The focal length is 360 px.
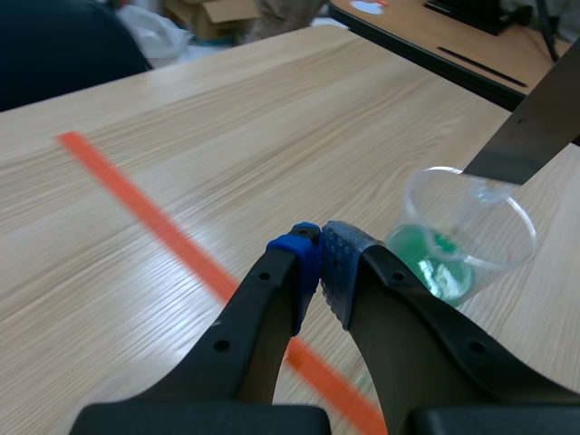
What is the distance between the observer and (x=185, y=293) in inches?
10.27

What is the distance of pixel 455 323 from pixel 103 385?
21.6cm

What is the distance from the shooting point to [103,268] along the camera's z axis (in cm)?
26.1

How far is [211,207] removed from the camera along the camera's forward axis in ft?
1.045

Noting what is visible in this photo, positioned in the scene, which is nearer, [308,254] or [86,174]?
[308,254]

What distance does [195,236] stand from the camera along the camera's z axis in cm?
29.5

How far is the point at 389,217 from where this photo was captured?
13.87 inches

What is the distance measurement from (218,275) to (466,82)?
58.1cm

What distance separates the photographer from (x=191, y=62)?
48.1 centimetres

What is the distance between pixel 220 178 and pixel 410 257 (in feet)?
0.628

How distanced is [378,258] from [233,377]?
5.3cm

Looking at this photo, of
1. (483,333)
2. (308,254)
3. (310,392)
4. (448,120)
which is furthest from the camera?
(448,120)

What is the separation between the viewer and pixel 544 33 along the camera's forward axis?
2.607 feet

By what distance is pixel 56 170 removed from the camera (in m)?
0.314

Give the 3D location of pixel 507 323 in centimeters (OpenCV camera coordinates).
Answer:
(17.8, 8.2, 29.3)

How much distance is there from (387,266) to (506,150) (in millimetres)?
160

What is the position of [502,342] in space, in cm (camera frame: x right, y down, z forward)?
(16.6, 9.3, 28.0)

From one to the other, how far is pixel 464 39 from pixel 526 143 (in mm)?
668

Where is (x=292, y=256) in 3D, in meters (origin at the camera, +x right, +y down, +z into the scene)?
(0.000, 0.009, 0.104)

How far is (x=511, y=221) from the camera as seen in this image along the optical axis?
0.257 metres

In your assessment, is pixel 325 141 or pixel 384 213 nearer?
pixel 384 213

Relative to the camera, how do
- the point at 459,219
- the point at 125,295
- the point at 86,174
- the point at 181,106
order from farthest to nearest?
the point at 181,106
the point at 86,174
the point at 459,219
the point at 125,295

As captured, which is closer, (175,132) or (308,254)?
(308,254)
